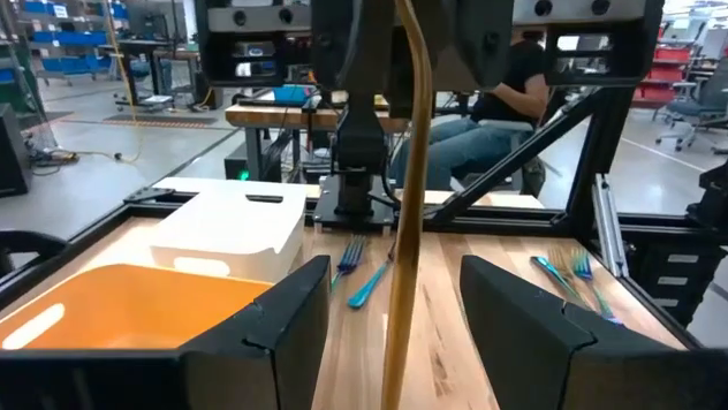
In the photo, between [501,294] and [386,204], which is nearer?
[501,294]

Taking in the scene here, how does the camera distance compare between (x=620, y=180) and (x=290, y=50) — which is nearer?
(x=290, y=50)

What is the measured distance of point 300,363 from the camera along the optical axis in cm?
7.3

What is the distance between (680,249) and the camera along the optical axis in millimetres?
593

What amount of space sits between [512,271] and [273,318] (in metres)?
0.50

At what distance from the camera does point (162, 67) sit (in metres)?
5.04

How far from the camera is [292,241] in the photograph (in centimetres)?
46.1

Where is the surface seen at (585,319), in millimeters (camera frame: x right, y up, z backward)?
(40, -21, -67)

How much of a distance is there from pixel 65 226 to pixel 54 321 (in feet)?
8.33

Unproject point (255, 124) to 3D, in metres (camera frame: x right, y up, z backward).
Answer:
(-0.460, 0.338, -1.583)

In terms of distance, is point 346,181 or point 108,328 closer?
point 108,328

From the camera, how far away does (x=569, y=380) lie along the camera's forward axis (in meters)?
0.06

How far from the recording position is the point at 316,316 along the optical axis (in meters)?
0.08

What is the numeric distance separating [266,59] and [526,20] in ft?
0.36

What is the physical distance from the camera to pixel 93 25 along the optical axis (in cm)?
458.9

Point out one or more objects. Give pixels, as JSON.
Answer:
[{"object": "seated person", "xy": [502, 96]}, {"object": "gold utensil", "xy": [415, 194]}]

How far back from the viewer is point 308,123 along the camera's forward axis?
160.2cm

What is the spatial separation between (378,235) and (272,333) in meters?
0.52
